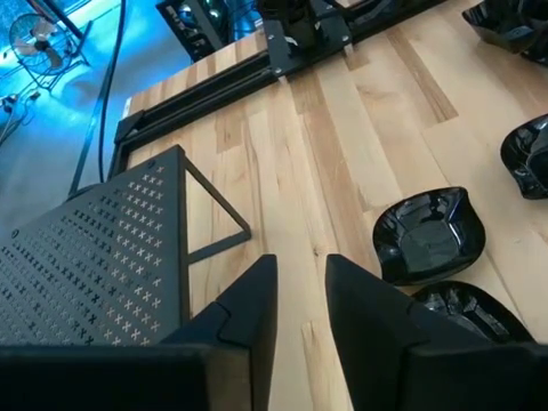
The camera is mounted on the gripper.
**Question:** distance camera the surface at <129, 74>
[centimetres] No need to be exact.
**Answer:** 309 cm

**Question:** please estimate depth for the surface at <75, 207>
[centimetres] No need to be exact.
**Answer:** 35 cm

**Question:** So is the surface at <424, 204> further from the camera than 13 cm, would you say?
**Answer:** yep

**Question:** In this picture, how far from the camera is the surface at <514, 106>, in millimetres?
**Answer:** 384 mm

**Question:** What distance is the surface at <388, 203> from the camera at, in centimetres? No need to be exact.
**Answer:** 38 cm

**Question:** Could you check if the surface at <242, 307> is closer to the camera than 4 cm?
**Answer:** nope

